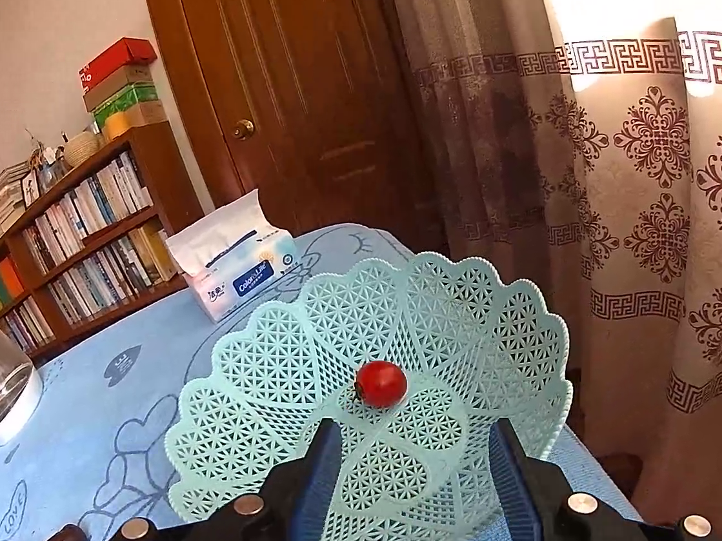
- the red tomato @ (382, 383) width (real): 30 millimeters
- Euclidean the tissue box @ (228, 255)–the red tomato @ (382, 383): 284 millimeters
- the tissue box @ (228, 255) vs the red tomato @ (382, 383) nearer: The red tomato
- the light blue lattice basket distance to camera: 239 millimeters
